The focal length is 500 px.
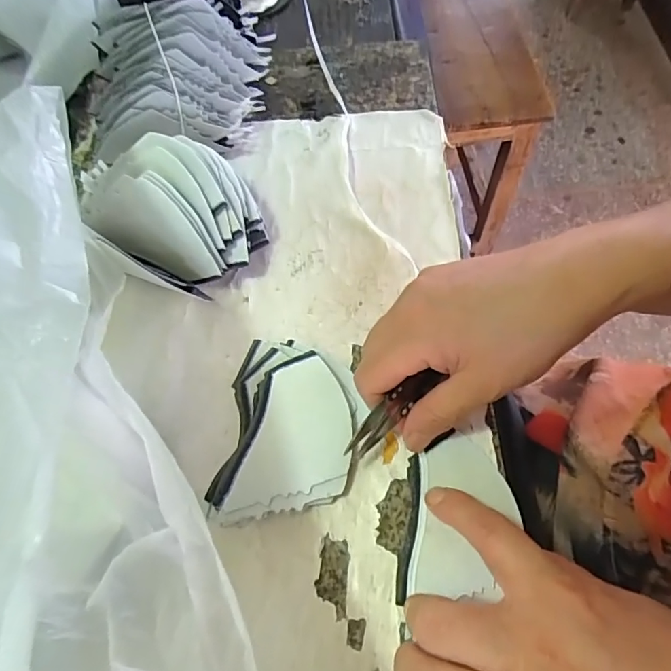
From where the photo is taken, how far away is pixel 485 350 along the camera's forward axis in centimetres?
23.3

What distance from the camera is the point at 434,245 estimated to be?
349 mm

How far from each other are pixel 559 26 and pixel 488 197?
1.084 meters

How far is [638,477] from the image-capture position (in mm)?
323

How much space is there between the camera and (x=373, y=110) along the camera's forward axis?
0.410 metres

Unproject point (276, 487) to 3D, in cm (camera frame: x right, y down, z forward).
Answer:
(-3.2, 8.2, 26.8)

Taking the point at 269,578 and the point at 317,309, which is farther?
the point at 317,309

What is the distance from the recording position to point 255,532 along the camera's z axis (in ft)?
0.880

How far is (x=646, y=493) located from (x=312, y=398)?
21.7 centimetres

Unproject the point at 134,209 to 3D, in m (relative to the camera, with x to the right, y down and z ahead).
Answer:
(-0.124, -0.078, 0.308)

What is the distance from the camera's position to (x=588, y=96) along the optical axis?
1.460 metres

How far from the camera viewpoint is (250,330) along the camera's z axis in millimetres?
324

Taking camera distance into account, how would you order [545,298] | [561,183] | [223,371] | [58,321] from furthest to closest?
[561,183], [223,371], [545,298], [58,321]

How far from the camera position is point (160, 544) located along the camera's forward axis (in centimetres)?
19.6

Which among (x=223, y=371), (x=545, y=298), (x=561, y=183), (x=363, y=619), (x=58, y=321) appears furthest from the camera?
(x=561, y=183)

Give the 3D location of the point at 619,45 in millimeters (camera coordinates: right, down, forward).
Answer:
(877, -896, 1541)

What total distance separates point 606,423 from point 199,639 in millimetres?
342

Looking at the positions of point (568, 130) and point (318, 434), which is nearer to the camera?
point (318, 434)

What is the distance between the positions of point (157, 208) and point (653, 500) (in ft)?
1.154

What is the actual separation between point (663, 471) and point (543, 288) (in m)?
0.177

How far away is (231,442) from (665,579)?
25.8cm

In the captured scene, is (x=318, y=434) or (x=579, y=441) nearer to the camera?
(x=318, y=434)

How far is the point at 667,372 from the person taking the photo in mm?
444
